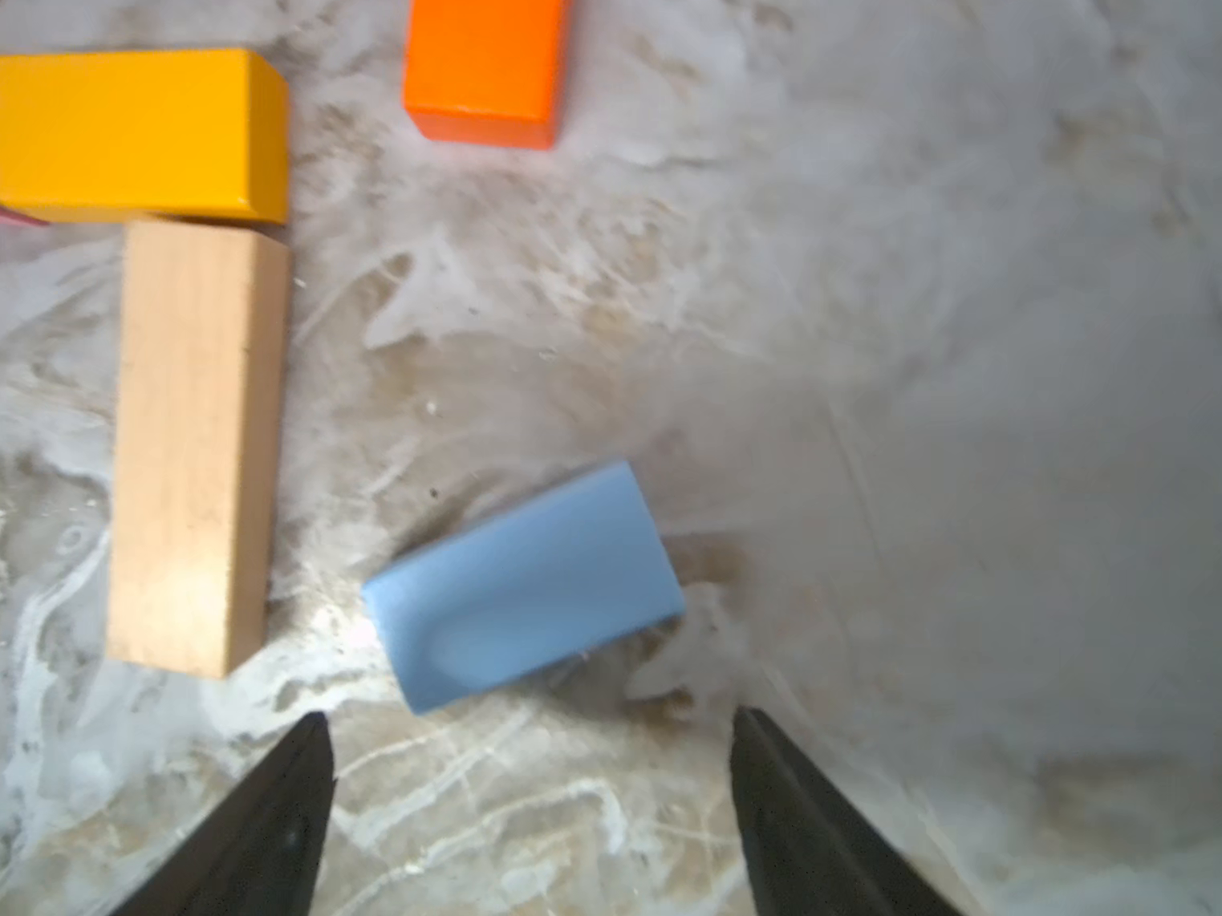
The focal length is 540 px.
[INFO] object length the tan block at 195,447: 4 in
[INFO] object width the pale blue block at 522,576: 1 in
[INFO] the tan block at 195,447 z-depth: 4 in
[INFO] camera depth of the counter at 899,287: 4 in
